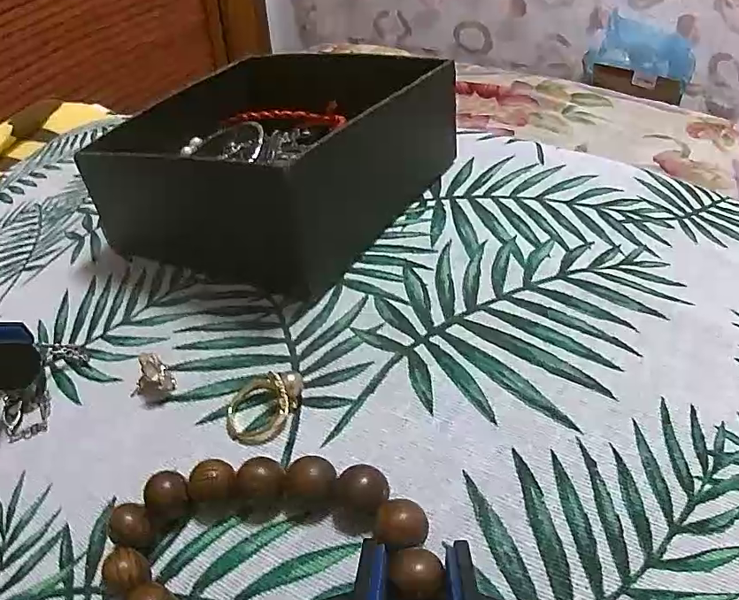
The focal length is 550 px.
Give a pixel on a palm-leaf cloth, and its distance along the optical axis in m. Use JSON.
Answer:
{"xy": [683, 447], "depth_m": 0.137}

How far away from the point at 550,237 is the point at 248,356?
131 mm

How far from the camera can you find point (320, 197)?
0.600 feet

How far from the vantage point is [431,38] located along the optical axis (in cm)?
200.5

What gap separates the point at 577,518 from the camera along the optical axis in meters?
0.125

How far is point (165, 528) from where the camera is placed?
136mm

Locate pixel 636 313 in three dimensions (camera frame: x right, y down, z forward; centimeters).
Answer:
(9.6, 0.2, 18.1)

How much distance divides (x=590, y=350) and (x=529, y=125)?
97.4 centimetres

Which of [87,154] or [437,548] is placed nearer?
[437,548]

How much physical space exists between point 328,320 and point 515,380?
0.069 m

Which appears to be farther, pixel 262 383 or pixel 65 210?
pixel 65 210

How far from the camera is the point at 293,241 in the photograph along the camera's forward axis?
18.2 cm

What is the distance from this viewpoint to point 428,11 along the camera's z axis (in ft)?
6.350

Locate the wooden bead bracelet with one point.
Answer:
(258,478)

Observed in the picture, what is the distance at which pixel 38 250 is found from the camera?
27.8cm

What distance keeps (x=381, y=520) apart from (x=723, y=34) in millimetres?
2076

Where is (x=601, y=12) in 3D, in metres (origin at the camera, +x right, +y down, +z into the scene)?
(0.784, -1.093, 1.660)

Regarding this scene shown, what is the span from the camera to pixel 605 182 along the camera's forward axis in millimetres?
248

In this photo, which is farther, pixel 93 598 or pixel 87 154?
pixel 87 154
